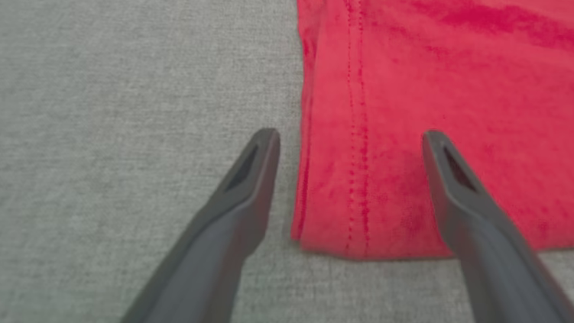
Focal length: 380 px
### What's the depth to the spot at pixel <338, 84>? [cm] Round it.
13 centimeters

### Which one is farther, camera-wise: the spot at pixel <525, 159> or the spot at pixel <117, 1>?
The spot at pixel <117, 1>

### Report the depth value at the spot at pixel <353, 133>. [cm] Round it.
12 centimeters

### Can you tell how far the spot at pixel <135, 98> is from the camera? [cm] Round it.
15 centimeters

### distance the spot at pixel <117, 1> and the spot at pixel <525, 159>
[cm] Round it.
20 centimeters

### Would you say the spot at pixel <247, 304> lies more than 20 centimeters from where the camera is?
No

### Let me know the depth of the spot at pixel <413, 293>. [cm] Round it.
10 centimeters

### How distant is the spot at pixel <247, 304> from the spot at pixel <413, 293>? [cm] Round it.
4 centimeters

